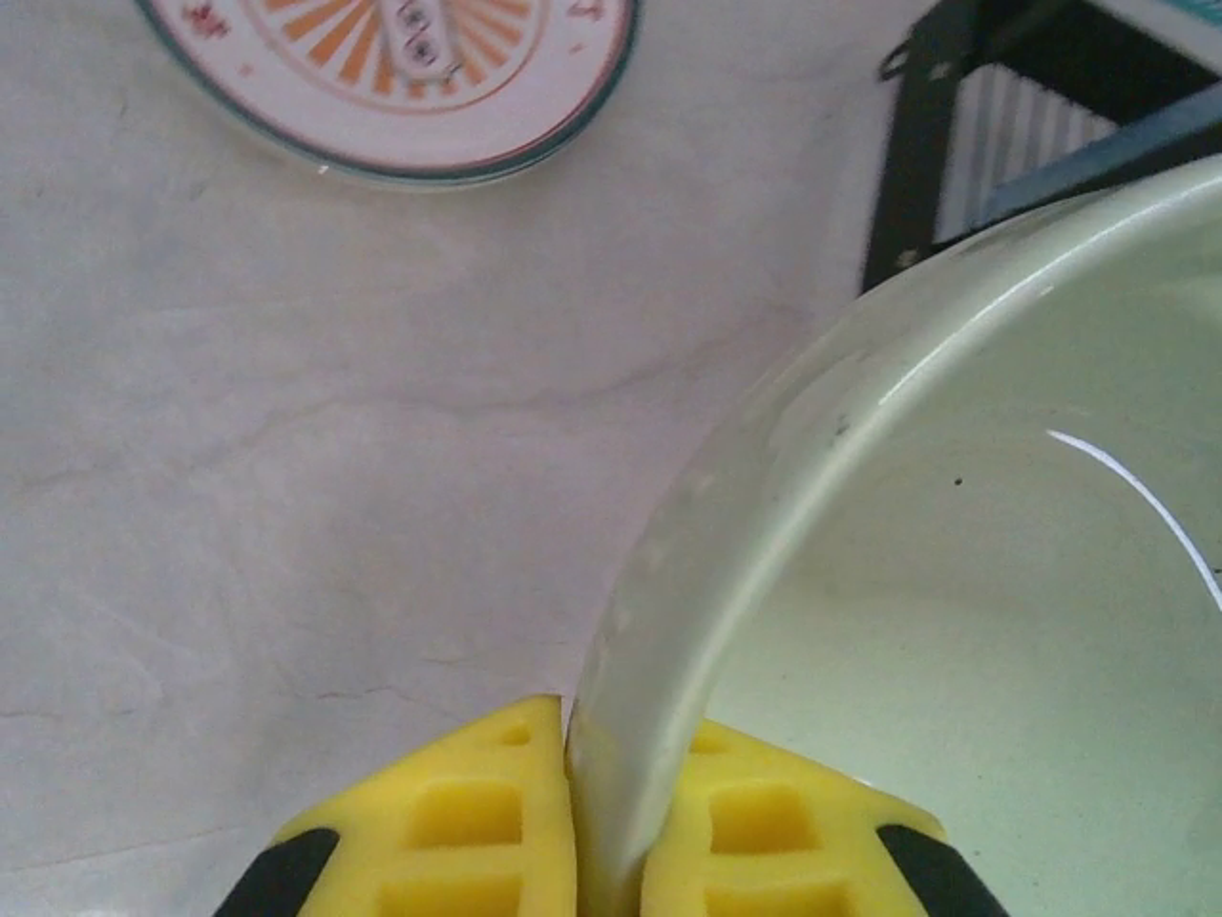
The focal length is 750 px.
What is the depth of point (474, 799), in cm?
7.1
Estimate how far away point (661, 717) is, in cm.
6.4
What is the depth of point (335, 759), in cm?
29.3
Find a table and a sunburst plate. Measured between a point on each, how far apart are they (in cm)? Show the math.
Table: pixel (287, 478), depth ≈ 29.7 cm
Sunburst plate: pixel (382, 77), depth ≈ 29.9 cm
Difference in the image plane ≈ 16.5 cm
Depth difference = 29.9 - 29.7 = 0.2 cm
Distance = √(difference in the image plane² + depth difference²) = √(16.5² + 0.2²) = 16.5 cm
